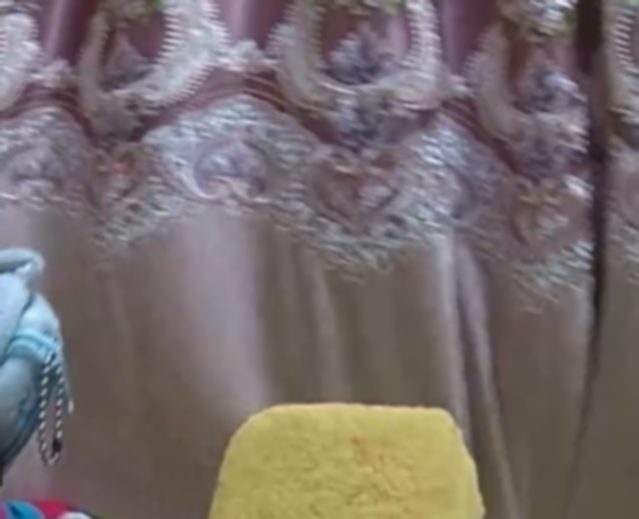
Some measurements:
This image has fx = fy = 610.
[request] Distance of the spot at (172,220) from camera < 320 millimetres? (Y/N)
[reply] N
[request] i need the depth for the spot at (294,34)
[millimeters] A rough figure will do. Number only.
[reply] 724
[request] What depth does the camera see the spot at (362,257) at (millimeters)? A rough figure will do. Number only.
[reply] 676
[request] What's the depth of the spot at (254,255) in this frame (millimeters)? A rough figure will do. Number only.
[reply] 727
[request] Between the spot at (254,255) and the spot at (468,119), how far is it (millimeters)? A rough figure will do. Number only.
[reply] 313
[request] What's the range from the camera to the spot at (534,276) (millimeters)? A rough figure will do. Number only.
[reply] 652
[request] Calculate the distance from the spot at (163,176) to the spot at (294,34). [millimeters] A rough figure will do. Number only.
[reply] 234
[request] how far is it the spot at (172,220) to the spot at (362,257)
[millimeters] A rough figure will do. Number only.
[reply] 231
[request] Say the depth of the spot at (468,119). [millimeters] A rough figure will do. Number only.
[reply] 742
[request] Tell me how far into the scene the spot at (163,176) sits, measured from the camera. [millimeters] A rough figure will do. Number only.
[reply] 717
